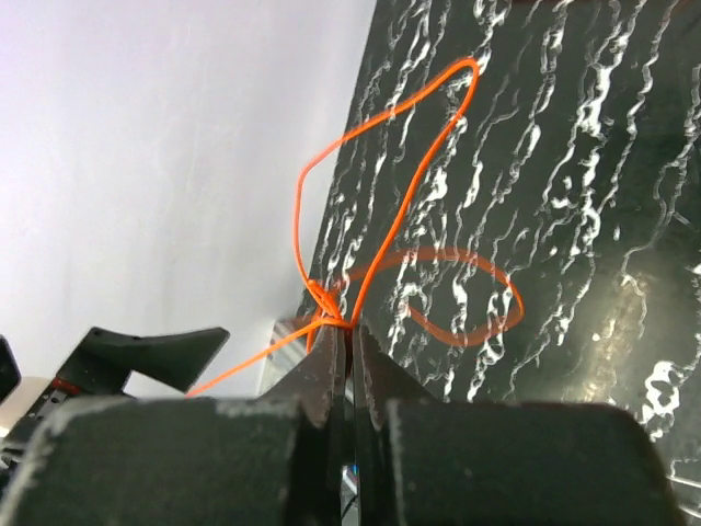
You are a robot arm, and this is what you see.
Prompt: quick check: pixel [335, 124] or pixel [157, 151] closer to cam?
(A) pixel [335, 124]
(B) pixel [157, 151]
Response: B

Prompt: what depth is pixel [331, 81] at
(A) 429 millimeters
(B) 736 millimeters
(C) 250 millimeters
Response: B

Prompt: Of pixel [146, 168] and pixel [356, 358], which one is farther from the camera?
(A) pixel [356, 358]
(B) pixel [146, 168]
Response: B

